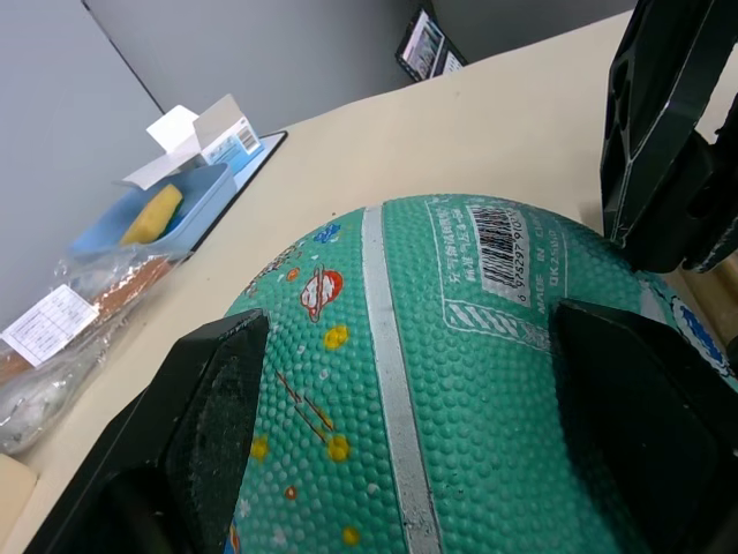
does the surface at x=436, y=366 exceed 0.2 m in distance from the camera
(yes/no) no
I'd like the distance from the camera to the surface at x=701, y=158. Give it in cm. 9
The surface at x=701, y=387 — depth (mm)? 62
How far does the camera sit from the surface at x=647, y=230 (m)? 0.10
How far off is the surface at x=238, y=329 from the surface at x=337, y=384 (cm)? 2
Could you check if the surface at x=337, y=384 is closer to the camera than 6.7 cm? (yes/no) no
